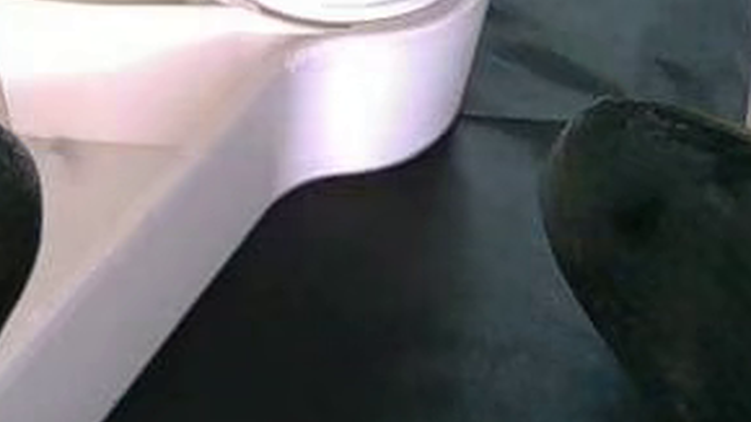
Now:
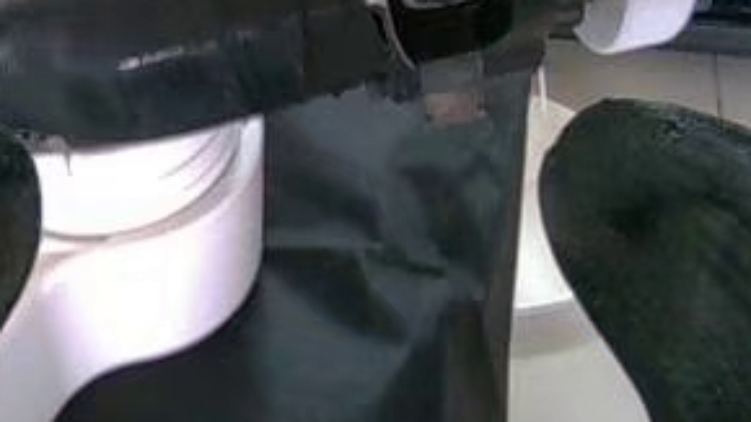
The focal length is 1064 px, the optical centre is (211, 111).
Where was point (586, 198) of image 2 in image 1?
on the gripper
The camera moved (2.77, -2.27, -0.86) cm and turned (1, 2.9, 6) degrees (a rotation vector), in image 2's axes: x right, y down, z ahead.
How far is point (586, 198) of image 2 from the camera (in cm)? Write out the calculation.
Same point in image 1: it moves with the camera, so can't triangulate
Estimated depth ≈ 9.6 cm
